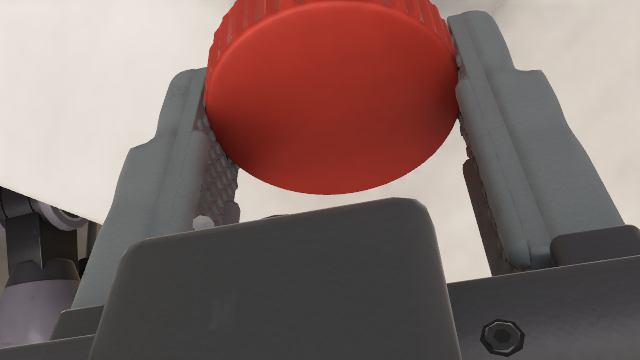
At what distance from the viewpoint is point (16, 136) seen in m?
0.266

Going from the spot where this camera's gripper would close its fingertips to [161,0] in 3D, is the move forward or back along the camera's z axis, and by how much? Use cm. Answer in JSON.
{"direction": "forward", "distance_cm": 6.8}

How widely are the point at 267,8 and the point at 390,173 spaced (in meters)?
0.057

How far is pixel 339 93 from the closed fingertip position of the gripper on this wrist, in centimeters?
2.0

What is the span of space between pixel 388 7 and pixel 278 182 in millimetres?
57

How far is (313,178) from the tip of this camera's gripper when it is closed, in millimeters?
24

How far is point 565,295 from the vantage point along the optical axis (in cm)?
6.9

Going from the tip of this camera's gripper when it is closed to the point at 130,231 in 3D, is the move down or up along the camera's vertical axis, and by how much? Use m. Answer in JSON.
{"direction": "down", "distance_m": 0.034}

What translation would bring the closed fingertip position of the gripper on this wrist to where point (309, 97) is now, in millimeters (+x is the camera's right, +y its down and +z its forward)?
(-6, 5, -20)

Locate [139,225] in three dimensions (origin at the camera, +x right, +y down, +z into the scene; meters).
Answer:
(-0.033, 0.008, 0.110)

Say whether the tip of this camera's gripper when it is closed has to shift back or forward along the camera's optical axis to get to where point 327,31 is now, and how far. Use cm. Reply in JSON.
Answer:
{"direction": "back", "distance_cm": 3.3}

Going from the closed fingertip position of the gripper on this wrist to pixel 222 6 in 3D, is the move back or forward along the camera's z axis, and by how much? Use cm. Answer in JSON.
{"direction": "forward", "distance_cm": 6.9}

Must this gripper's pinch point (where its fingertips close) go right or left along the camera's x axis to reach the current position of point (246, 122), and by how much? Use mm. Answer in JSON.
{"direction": "left", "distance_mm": 21}

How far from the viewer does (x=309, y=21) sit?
0.122 m

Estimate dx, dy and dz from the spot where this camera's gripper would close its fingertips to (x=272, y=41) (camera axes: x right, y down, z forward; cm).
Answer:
(-1.4, -0.5, -3.1)

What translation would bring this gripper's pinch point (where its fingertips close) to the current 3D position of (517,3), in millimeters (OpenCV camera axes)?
(70, -42, 68)

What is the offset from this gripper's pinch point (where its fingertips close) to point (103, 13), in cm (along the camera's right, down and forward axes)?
(-8.6, -3.9, 7.1)

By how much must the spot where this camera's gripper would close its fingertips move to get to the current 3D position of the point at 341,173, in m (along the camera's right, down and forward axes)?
(0.002, 0.022, 0.000)

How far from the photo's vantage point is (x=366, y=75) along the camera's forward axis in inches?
5.23

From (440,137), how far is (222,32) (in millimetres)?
58
